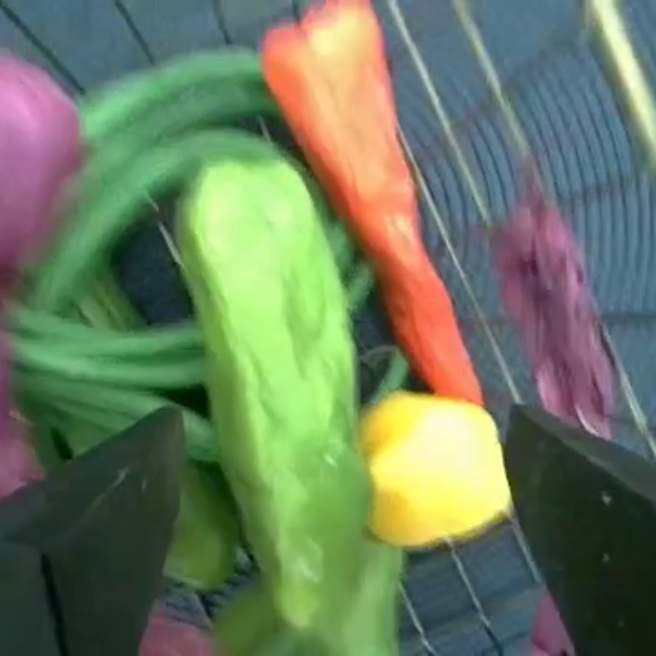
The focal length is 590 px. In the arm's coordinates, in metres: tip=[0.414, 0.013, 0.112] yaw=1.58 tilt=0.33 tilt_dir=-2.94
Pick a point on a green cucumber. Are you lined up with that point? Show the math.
Green cucumber: at (279, 410)
Where the gripper would land: (337, 393)
Gap right in the image ≈ -0.015 m
Gap up in the image ≈ -0.004 m
Image right, in the arm's axes = (cos(yaw), sin(yaw)) = (cos(1.58), sin(1.58)) = (-0.009, 1.000)
Image up, in the arm's axes = (-sin(yaw), cos(yaw)) = (-1.000, -0.009)
Move = gap right · image right + gap up · image up = -0.015 · (-0.009, 1.000) + (-0.004) · (-1.000, -0.009) = (0.004, -0.015) m
New position = tip + move = (0.414, 0.013) + (0.004, -0.015) = (0.418, -0.002) m
Length of the move = √(0.004² + (-0.015)²) = 0.016 m
Lined up (within 0.02 m)? 0.016 < 0.02, so yes
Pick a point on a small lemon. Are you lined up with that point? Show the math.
Small lemon: at (432, 467)
Where the gripper would land: (337, 393)
Gap right in the image ≈ 0.028 m
Gap up in the image ≈ -0.022 m
Image right, in the arm's axes = (cos(yaw), sin(yaw)) = (cos(1.58), sin(1.58)) = (-0.009, 1.000)
Image up, in the arm's axes = (-sin(yaw), cos(yaw)) = (-1.000, -0.009)
Move = gap right · image right + gap up · image up = 0.028 · (-0.009, 1.000) + (-0.022) · (-1.000, -0.009) = (0.022, 0.028) m
New position = tip + move = (0.414, 0.013) + (0.022, 0.028) = (0.436, 0.041) m
Length of the move = √(0.022² + 0.028²) = 0.036 m
Lined up (within 0.02 m)? 0.036 ≥ 0.02, so no
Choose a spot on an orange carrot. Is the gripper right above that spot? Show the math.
Orange carrot: at (359, 174)
Where the gripper would land: (337, 393)
Gap right in the image ≈ 0.007 m
Gap up in the image ≈ 0.063 m
Image right, in the arm's axes = (cos(yaw), sin(yaw)) = (cos(1.58), sin(1.58)) = (-0.009, 1.000)
Image up, in the arm's axes = (-sin(yaw), cos(yaw)) = (-1.000, -0.009)
Move = gap right · image right + gap up · image up = 0.007 · (-0.009, 1.000) + 0.063 · (-1.000, -0.009) = (-0.063, 0.006) m
New position = tip + move = (0.414, 0.013) + (-0.063, 0.006) = (0.351, 0.019) m
Length of the move = √((-0.063)² + 0.006²) = 0.063 m
Lined up (within 0.02 m)? 0.063 ≥ 0.02, so no
